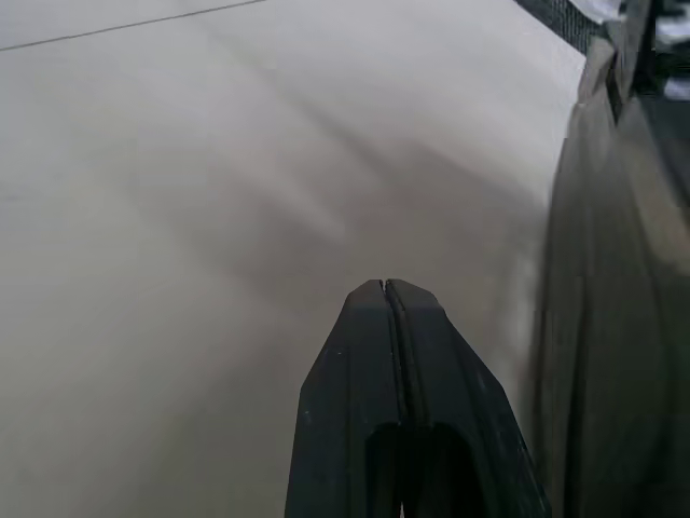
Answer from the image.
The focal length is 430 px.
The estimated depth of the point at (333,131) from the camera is 18cm.
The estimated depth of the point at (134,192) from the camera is 12cm.
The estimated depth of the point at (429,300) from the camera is 8cm.
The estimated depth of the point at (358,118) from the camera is 20cm.
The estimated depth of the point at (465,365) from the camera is 7cm.
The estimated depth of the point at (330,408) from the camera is 6cm.
